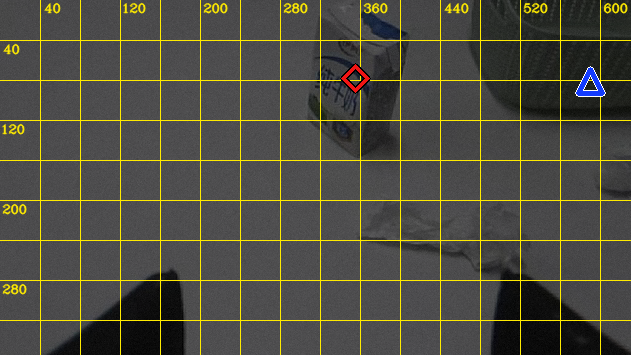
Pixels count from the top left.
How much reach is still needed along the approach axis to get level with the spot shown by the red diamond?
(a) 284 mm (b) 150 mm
a
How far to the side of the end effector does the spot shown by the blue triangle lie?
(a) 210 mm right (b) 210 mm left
a
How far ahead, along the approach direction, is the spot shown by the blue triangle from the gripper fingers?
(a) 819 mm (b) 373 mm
b
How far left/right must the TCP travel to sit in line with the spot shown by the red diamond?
16 mm right
